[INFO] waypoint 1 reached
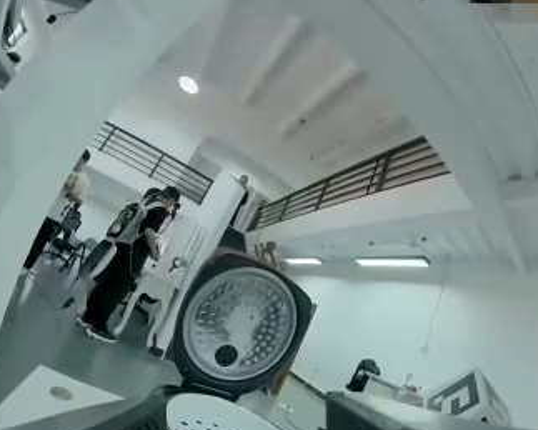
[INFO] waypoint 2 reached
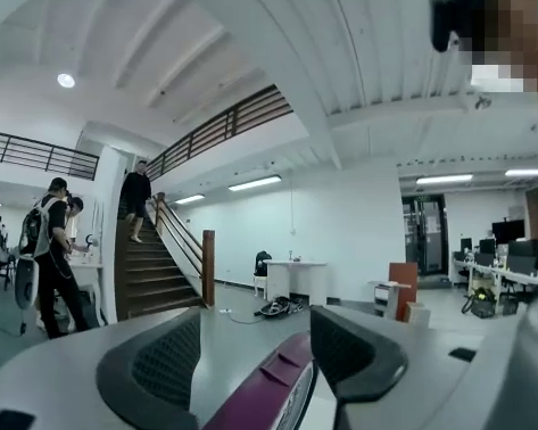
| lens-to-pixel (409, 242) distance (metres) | 4.28 |
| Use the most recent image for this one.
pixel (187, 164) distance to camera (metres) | 3.37 |
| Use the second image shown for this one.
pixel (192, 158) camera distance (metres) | 3.28 |
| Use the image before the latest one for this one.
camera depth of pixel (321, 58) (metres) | 5.55 |
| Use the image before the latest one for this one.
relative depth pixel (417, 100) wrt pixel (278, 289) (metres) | 1.03 |
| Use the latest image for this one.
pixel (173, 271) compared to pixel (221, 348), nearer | pixel (221, 348) |
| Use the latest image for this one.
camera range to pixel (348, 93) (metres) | 1.58 |
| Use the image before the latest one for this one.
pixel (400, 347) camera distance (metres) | 2.87 |
